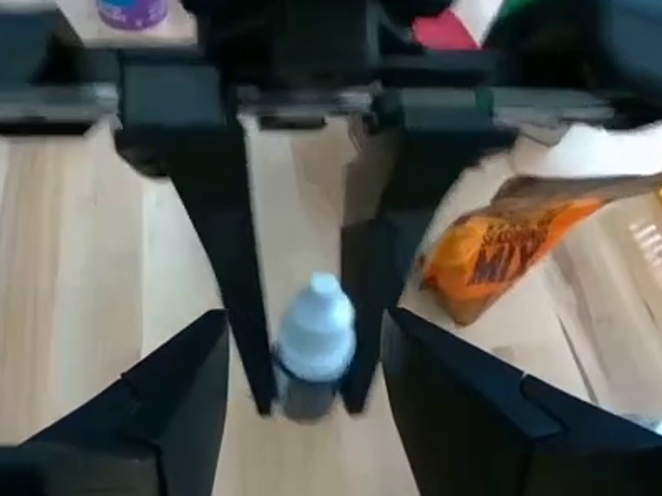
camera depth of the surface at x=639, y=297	325 millimeters.
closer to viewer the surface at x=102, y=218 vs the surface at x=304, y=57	The surface at x=304, y=57.
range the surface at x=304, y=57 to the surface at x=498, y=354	220 millimeters.
